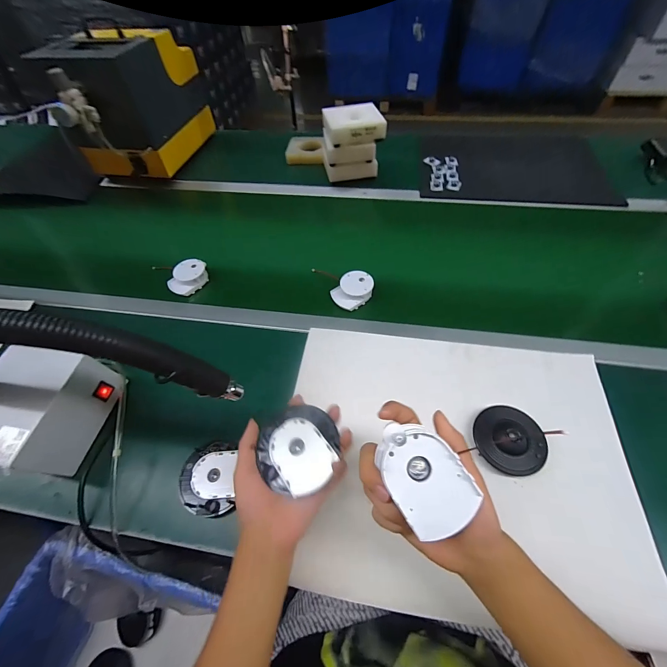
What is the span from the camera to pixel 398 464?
0.24 meters

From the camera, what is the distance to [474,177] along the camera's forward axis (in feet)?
3.31

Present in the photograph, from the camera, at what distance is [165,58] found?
81.1cm

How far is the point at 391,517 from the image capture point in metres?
0.25

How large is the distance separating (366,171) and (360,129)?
0.336ft

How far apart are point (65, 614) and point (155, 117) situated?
3.648 ft

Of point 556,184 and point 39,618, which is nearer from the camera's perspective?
point 39,618

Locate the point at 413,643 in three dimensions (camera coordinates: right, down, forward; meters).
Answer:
(0.105, 0.407, 0.406)

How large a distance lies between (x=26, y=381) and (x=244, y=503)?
16.10 inches

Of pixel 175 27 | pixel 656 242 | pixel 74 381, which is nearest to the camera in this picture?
pixel 74 381

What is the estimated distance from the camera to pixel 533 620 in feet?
0.84

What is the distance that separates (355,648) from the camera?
40.8 cm

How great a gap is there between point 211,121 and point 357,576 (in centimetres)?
125.8

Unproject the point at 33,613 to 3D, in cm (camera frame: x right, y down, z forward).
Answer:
(-51.4, 48.1, 52.7)

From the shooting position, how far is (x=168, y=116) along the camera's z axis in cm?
84.5

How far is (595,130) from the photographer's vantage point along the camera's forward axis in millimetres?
954

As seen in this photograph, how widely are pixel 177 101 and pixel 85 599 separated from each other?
3.854 feet

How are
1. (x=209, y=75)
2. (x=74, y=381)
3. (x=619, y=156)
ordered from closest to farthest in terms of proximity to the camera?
1. (x=74, y=381)
2. (x=619, y=156)
3. (x=209, y=75)

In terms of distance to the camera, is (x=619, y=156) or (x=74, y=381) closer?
(x=74, y=381)

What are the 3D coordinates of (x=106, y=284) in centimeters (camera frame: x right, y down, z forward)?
(-84.7, -18.3, 115.0)

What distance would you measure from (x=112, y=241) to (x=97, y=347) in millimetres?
1043

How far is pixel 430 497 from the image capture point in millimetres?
240
